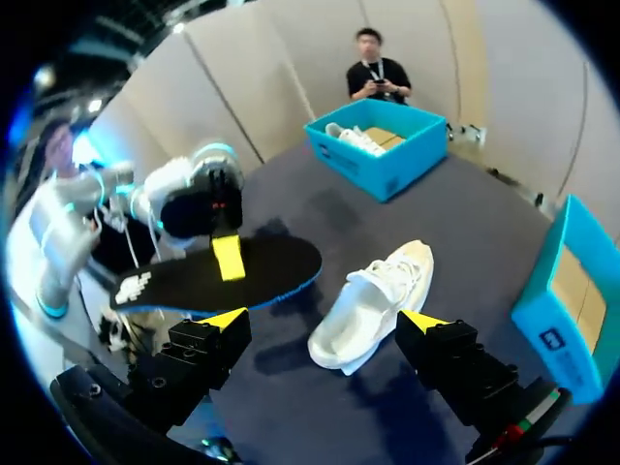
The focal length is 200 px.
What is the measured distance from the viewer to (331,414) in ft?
0.88

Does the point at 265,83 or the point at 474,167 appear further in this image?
the point at 265,83

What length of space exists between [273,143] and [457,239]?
1.63 meters

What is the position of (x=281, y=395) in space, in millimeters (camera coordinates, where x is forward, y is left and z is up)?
(310, 84, -313)

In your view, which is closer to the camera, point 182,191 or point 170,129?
point 182,191

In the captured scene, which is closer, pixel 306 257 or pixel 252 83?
pixel 306 257

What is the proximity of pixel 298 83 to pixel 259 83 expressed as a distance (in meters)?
0.38

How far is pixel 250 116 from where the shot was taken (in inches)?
52.27

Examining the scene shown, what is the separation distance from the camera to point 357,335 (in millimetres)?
274

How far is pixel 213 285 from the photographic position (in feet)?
0.52

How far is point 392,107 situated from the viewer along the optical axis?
58.0cm

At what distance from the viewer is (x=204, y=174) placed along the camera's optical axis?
9.82 inches

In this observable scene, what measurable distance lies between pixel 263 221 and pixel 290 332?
366 mm

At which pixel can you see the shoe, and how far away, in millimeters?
[374,302], 287 millimeters

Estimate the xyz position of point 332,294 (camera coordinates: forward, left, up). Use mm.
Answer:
(414, -19, -118)

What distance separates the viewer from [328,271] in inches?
17.70

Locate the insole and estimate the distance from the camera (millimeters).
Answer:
(179, 281), 152 millimeters

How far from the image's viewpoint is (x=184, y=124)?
1.15 m

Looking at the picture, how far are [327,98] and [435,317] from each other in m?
1.91
